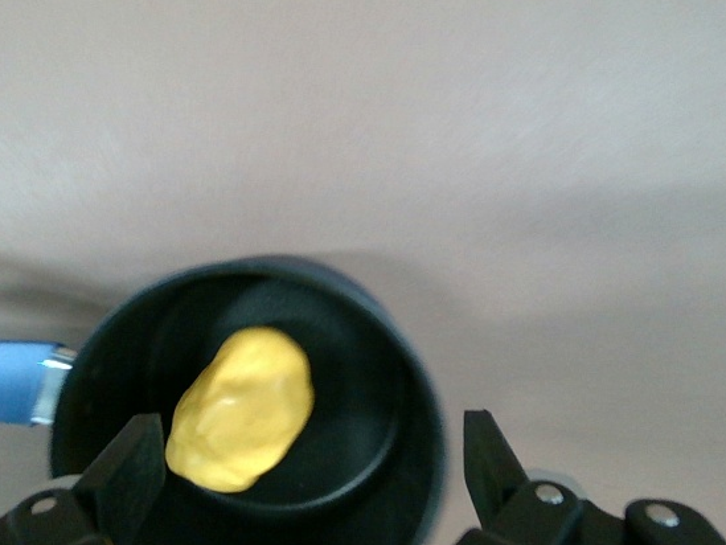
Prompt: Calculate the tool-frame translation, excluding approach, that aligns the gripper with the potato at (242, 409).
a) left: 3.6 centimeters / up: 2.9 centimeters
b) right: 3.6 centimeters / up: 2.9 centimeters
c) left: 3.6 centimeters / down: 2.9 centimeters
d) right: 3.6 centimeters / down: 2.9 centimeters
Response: c

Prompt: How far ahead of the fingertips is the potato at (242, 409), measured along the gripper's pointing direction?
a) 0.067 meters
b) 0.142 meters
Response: a

